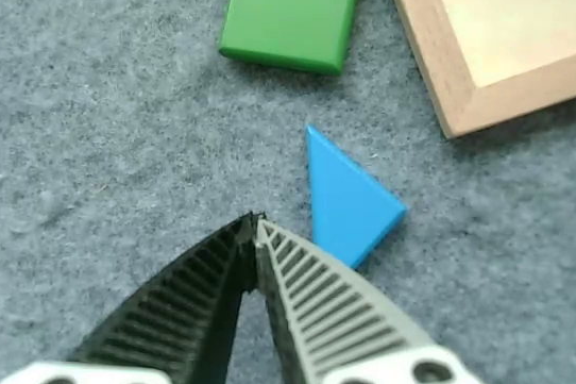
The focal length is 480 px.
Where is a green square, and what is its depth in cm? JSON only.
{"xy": [294, 0], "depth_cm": 13.2}
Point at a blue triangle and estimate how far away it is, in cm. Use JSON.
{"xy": [348, 201], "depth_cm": 12.6}
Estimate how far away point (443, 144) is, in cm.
13.2
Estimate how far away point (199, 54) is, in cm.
14.6
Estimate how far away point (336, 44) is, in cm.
12.9
